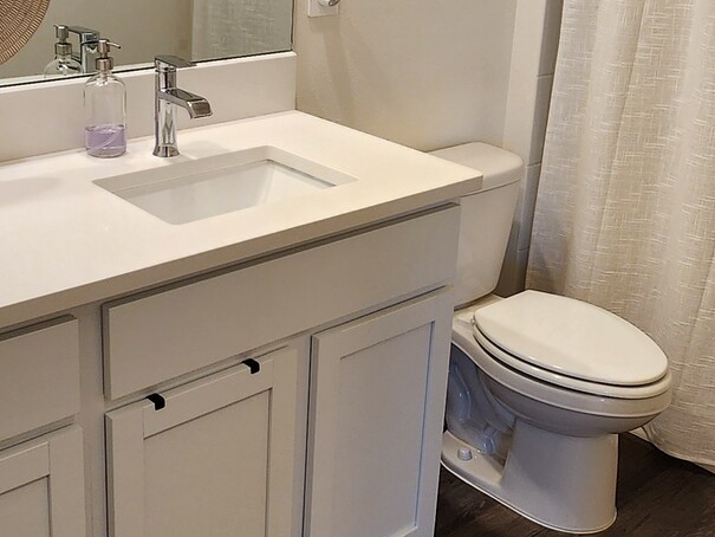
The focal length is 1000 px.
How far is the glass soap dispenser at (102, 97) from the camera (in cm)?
172.0
